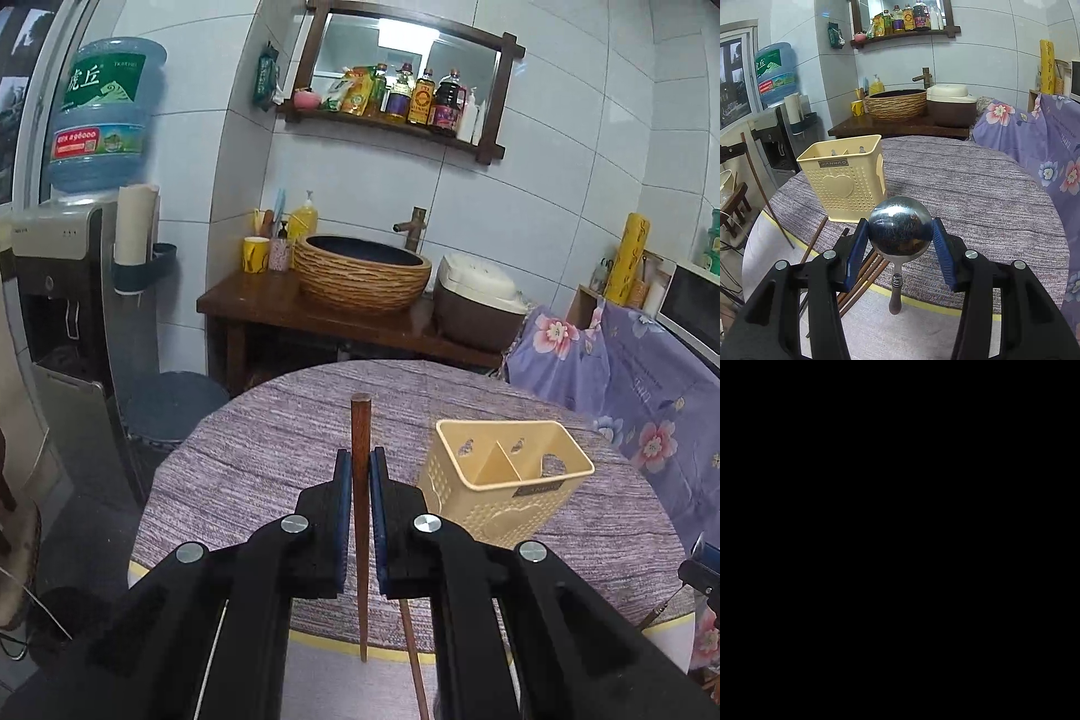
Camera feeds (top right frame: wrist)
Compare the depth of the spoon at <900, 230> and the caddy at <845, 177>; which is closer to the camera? the spoon
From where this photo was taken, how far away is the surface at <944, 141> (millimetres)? 593mm
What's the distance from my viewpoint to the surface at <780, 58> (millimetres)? 608mm
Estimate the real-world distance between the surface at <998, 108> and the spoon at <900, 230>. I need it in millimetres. 767mm
